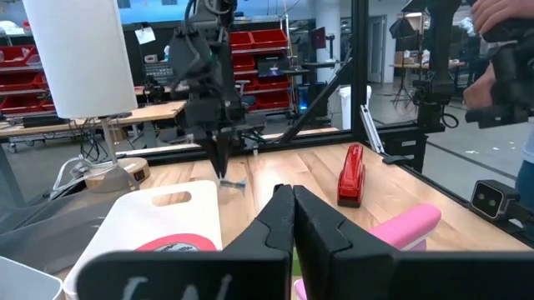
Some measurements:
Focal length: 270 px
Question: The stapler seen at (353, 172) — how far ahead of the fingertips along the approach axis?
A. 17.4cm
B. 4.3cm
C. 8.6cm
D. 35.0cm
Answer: D.

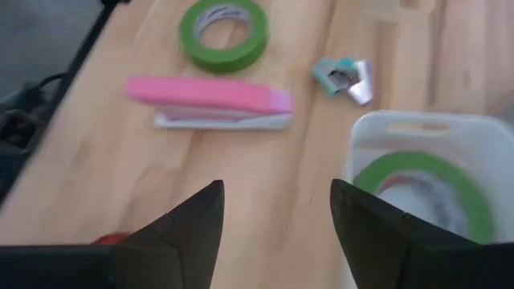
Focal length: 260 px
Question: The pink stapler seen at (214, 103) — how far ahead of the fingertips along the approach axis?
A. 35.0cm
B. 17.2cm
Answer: B.

